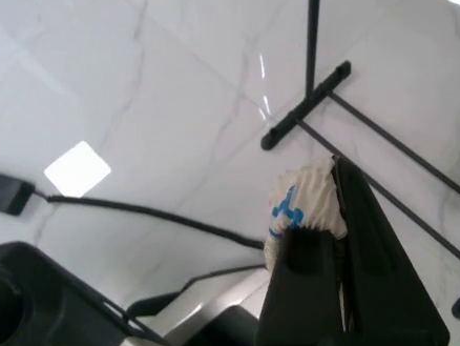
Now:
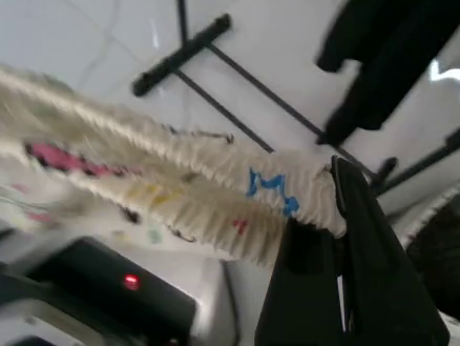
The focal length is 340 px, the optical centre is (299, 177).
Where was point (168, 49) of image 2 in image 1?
[294, 103]
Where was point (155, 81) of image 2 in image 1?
[283, 134]
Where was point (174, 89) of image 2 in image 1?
[300, 141]
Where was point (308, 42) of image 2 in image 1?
[430, 81]
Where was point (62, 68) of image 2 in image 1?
[202, 128]
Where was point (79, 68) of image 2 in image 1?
[216, 126]
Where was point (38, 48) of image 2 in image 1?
[183, 111]
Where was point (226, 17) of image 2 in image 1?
[346, 64]
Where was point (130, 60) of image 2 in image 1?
[259, 115]
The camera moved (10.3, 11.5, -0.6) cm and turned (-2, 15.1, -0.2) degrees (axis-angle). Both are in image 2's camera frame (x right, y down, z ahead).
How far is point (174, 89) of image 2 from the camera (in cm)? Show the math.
Match in image 1: (300, 141)
Lens distortion: small
With the camera's turn undone = (300, 141) rotated by (2, -15.1, 0.2) degrees = (208, 127)
Parallax in y = 127 - 89 = 38 px
Pixels from centre = 127 - 177 = -50 px
Depth = (focal length * move down - pixels from centre * move ahead) / parallax = (340 * 11.5 - (-50) * (-0.6)) / 38 = (3910 - 30) / 38 = 3880 / 38 = 102.1 cm
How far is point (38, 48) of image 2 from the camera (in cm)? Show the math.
Match in image 1: (183, 111)
Lens distortion: too large to triangulate
Depth by eye ~ 94.5 cm
